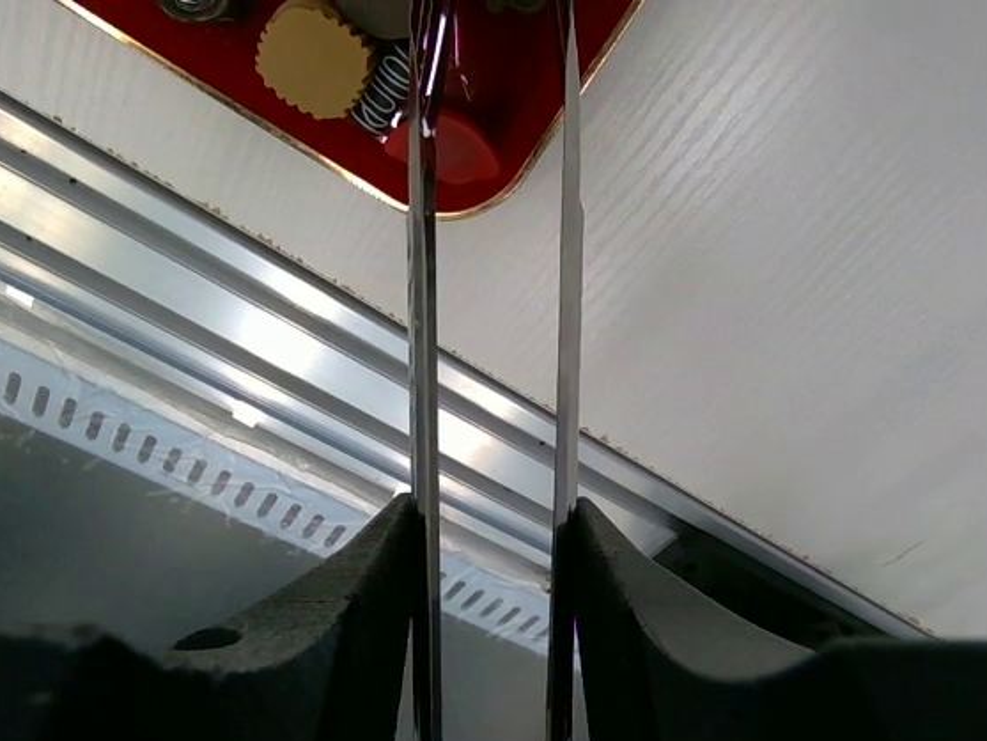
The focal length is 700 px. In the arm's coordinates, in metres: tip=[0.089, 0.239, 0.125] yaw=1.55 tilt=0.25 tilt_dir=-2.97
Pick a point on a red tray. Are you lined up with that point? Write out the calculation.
Red tray: at (509, 84)
Spot straight below the gripper: (514, 283)
Gap right in the image ≈ -0.002 m
Gap up in the image ≈ 0.066 m
Image right, in the arm's axes = (cos(yaw), sin(yaw)) = (cos(1.55), sin(1.55)) = (0.021, 1.000)
Image up, in the arm's axes = (-sin(yaw), cos(yaw)) = (-1.000, 0.021)
Move = gap right × image right + gap up × image up = -0.002 × (0.021, 1.000) + 0.066 × (-1.000, 0.021) = (-0.066, -0.001) m
Goal = tip + move = (0.089, 0.239) + (-0.066, -0.001) = (0.023, 0.238) m
Length of the move = √((-0.066)² + (-0.001)²) = 0.066 m
Lined up (within 0.02 m)? 0.066 ≥ 0.02, so no
